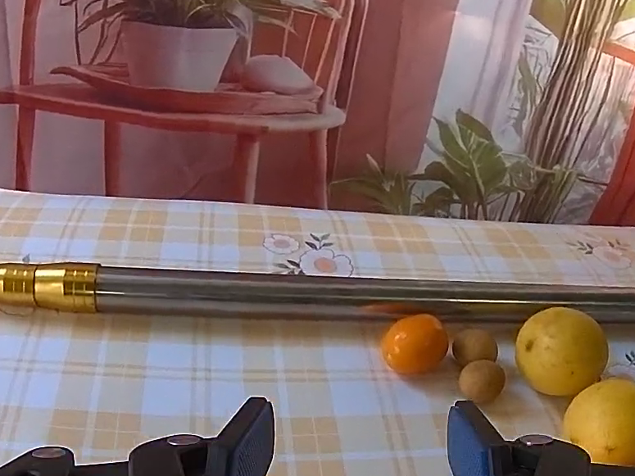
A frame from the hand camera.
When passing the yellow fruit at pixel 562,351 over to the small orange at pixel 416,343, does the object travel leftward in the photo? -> yes
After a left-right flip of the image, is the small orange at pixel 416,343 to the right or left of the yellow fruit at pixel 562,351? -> right
